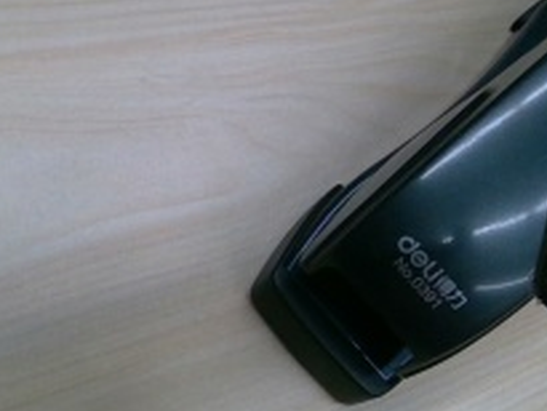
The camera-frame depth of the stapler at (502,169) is 149 mm.
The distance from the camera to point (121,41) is 190 mm.
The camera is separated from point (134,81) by 186 mm.
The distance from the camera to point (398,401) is 181 mm.
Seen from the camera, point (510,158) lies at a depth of 150 mm.
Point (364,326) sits 161 mm from the camera.
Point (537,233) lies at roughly 148 mm from the camera.
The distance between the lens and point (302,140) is 203 mm.
